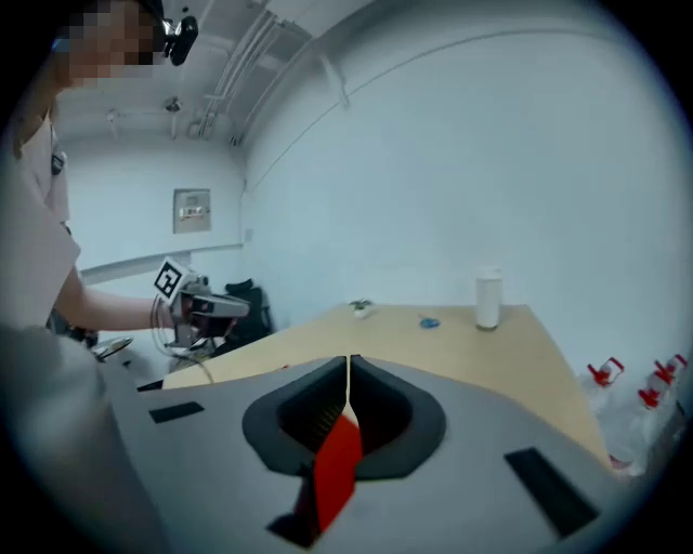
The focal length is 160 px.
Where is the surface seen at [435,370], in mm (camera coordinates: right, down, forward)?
(204, 220, 328)

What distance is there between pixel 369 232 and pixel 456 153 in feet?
1.889

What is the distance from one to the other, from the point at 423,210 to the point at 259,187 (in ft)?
5.730

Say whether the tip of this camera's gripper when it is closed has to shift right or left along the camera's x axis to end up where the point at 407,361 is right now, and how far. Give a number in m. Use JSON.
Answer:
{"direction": "right", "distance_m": 0.161}

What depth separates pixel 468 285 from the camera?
63.0 centimetres

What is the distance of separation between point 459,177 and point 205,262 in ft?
7.701

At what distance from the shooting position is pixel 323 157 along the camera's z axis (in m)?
0.977

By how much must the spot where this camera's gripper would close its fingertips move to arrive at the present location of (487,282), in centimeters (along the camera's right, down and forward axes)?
(41.4, -3.6, 28.9)

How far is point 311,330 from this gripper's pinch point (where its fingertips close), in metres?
0.642

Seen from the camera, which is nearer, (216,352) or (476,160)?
(476,160)

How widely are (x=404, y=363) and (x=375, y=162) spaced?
928 mm

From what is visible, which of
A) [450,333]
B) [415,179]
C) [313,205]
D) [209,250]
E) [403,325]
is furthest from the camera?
[209,250]

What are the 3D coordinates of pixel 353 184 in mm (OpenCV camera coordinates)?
(29, -544, 885)

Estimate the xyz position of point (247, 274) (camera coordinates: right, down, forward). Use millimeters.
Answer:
(-1272, -36, 1872)

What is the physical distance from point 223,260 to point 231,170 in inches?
47.61

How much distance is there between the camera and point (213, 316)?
0.231 metres

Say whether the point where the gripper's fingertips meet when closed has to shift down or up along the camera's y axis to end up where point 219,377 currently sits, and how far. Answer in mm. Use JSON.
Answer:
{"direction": "down", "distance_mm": 247}

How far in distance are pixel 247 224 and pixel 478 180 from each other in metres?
2.219

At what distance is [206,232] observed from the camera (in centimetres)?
151.6

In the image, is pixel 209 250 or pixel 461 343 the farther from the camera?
pixel 209 250

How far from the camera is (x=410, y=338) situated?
19.78 inches

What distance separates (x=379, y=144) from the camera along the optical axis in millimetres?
734

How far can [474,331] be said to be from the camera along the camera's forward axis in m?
0.435

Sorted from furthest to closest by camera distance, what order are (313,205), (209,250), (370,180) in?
(209,250) → (313,205) → (370,180)

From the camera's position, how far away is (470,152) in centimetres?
49.9

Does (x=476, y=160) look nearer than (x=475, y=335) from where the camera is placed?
No

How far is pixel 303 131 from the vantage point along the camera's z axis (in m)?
1.035
